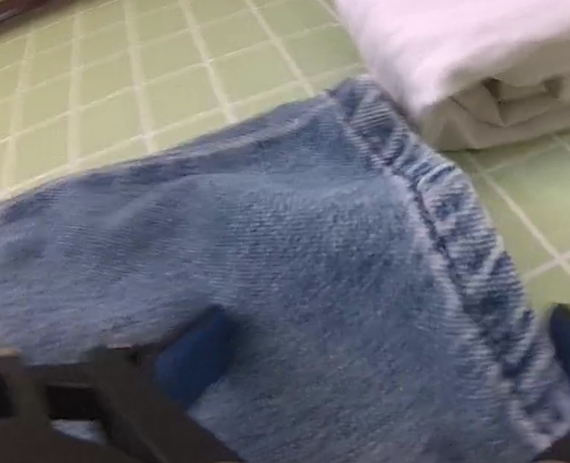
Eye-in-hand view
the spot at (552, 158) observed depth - 199 mm
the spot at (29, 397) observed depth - 81 mm
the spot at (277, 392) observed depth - 133 mm
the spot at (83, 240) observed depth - 175 mm
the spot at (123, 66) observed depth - 306 mm
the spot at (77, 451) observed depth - 64 mm
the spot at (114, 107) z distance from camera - 278 mm
